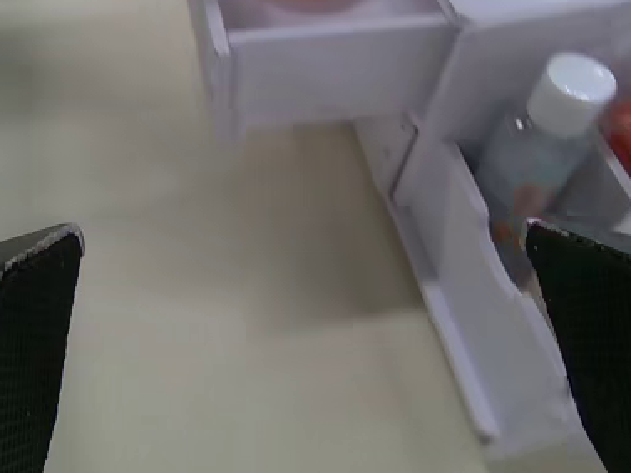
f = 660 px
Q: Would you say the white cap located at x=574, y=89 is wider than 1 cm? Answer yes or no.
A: yes
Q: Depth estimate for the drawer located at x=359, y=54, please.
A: 23.1 cm
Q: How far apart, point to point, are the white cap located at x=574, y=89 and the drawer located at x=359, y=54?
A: 7.2 cm
